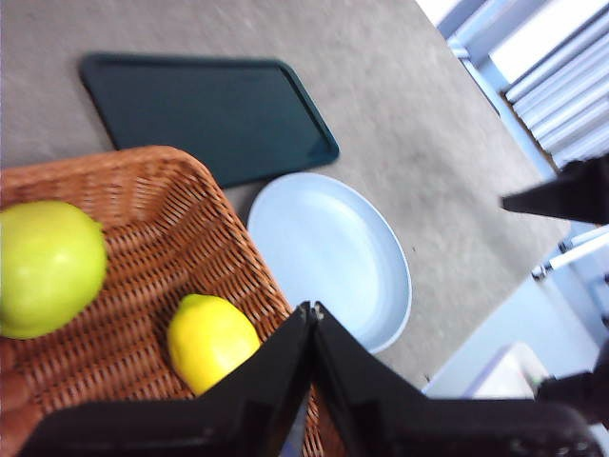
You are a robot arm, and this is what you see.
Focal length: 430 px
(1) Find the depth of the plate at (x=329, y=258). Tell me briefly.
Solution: 46.9 centimetres from the camera.
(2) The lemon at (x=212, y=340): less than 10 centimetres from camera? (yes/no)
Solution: no
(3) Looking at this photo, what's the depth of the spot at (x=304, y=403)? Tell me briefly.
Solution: Somewhere near 11.1 centimetres.
